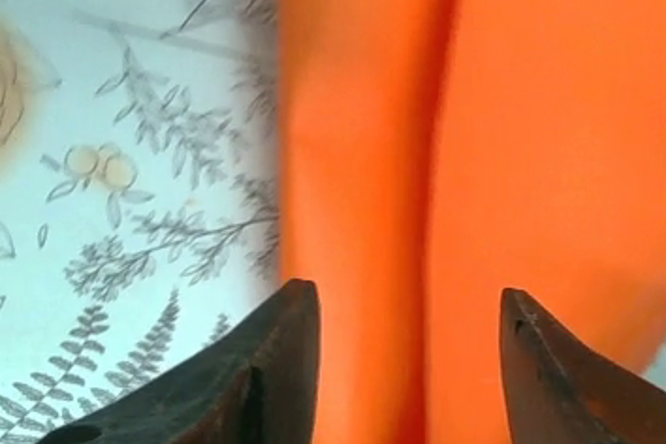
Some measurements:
(1) I'm aiming for the orange paper at x=618, y=38: left or right from here?
Solution: Right.
(2) What is the forward (approach-axis) distance from the jaw tips to the orange paper at x=618, y=38?
Solution: About 12.7 centimetres.
